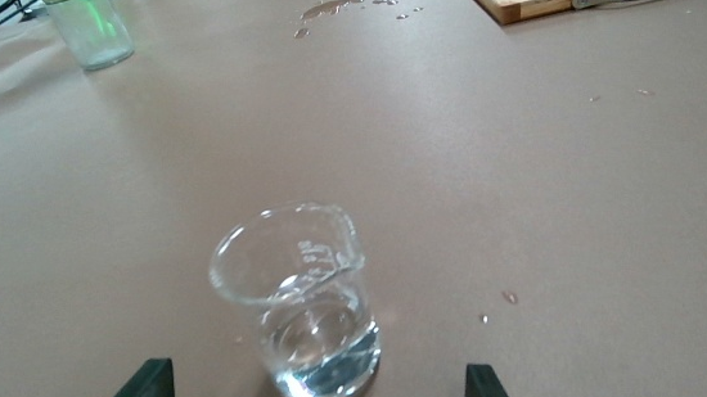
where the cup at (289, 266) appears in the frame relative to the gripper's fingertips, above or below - above
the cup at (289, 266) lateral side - left
